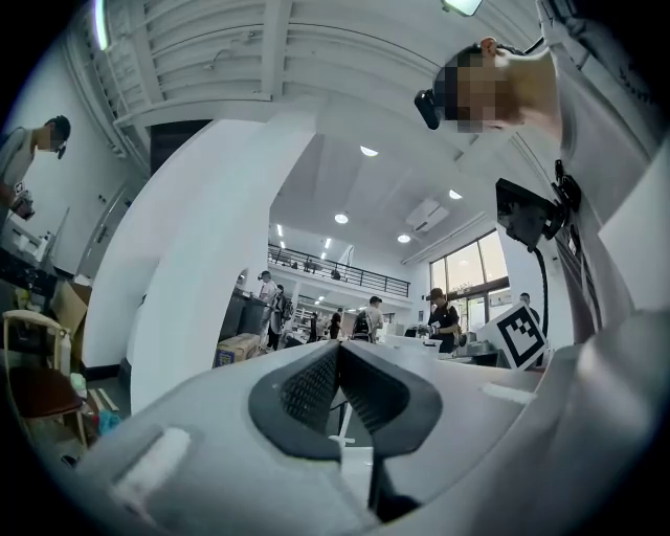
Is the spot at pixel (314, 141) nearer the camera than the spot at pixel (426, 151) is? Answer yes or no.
no

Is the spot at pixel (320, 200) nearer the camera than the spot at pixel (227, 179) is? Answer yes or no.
no

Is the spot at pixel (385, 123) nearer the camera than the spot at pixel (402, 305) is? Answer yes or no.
yes

